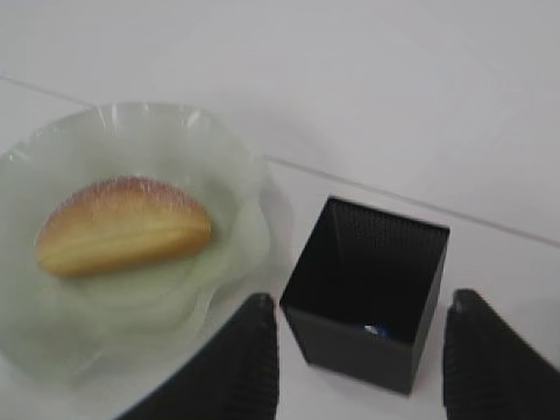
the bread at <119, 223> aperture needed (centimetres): 6.0
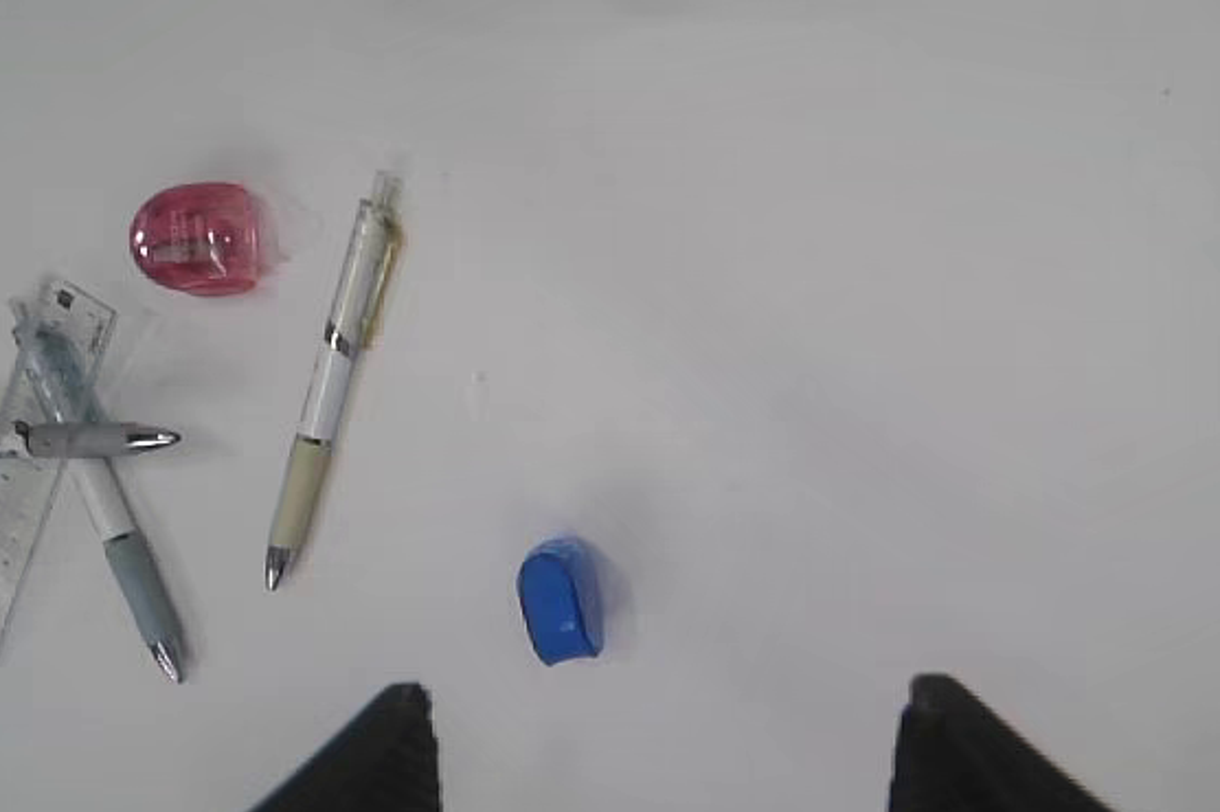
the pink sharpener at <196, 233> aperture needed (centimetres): 4.2
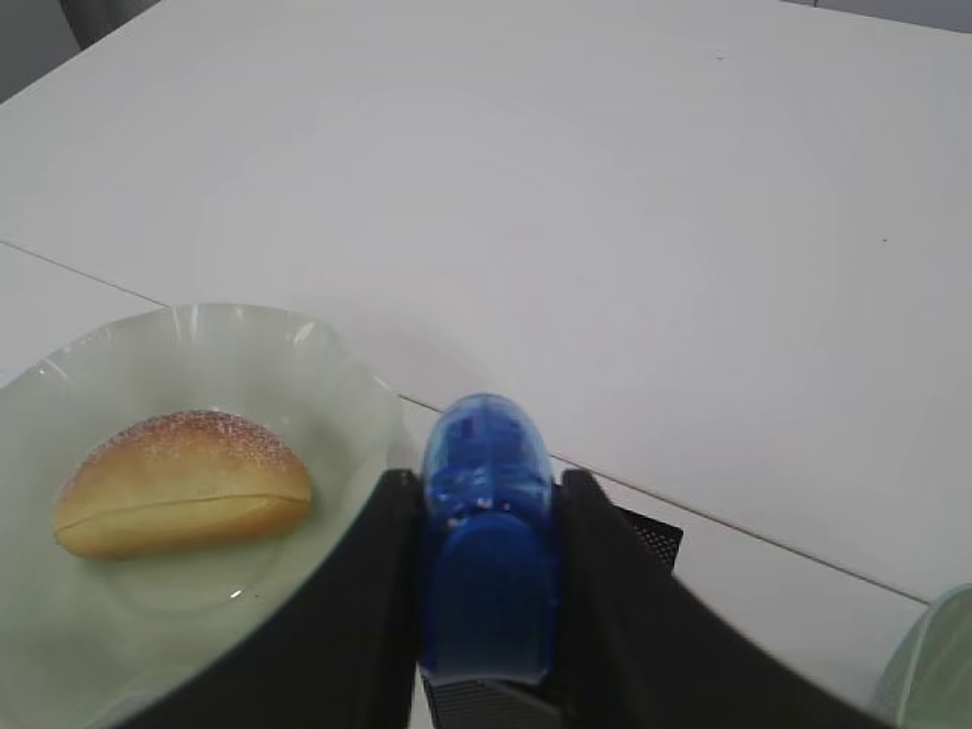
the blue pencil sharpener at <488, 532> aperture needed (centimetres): 1.7
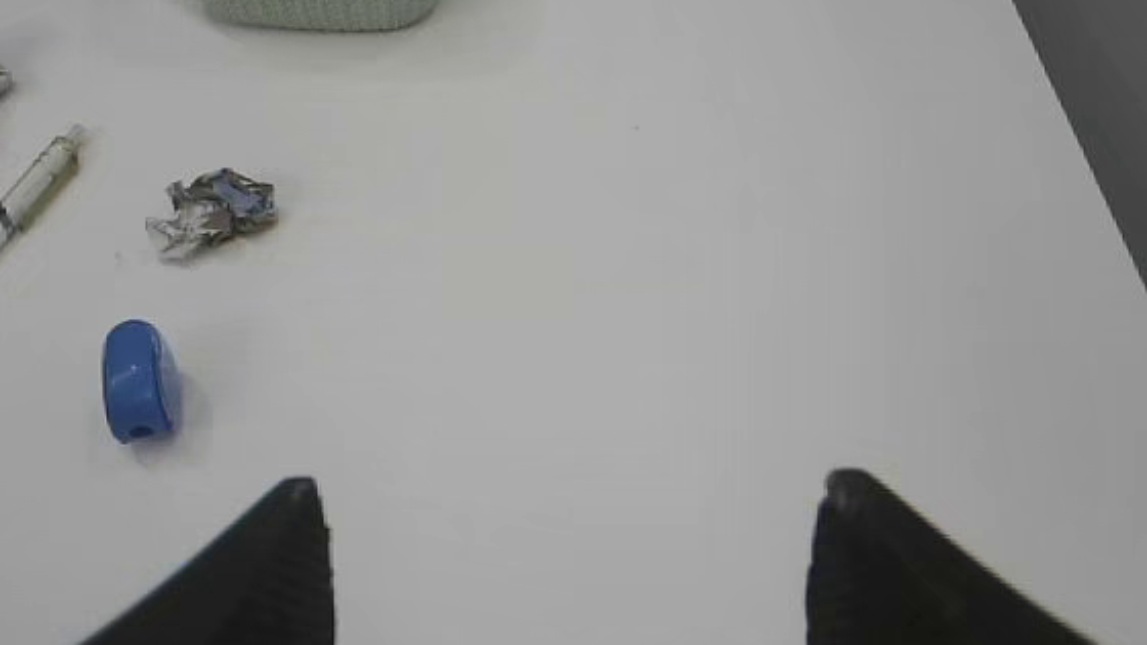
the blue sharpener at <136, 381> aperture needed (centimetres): 2.8
